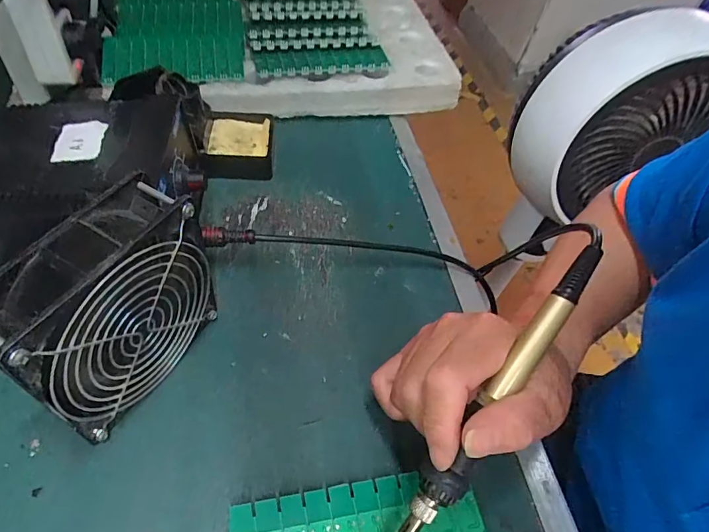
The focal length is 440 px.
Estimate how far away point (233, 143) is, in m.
0.41
